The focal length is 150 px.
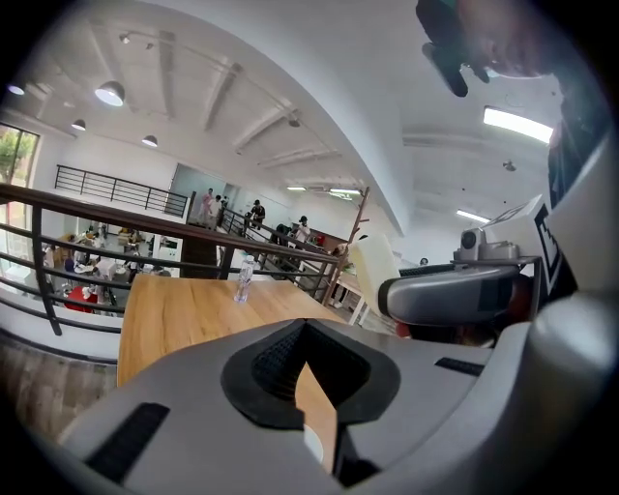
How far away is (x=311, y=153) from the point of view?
3.548m

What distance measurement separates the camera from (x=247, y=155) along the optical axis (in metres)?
4.928

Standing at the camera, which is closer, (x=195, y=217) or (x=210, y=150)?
(x=210, y=150)

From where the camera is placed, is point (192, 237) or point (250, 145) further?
point (250, 145)

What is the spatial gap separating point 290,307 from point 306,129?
148.80 inches

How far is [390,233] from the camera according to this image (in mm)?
4189

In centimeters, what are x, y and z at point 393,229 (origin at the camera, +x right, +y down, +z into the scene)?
(270.0, -55.6, 414.7)

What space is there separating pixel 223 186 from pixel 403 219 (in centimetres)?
617.3

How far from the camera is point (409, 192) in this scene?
293.9cm

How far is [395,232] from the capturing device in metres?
4.100

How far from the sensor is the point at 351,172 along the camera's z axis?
150.93 inches

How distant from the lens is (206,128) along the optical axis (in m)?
3.576

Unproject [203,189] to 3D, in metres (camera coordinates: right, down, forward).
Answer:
(-3.879, -2.173, 4.639)

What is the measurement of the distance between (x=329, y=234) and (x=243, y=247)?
4795 millimetres

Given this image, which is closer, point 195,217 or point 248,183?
point 195,217

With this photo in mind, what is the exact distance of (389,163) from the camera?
1.845 m

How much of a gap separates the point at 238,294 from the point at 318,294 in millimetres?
1332
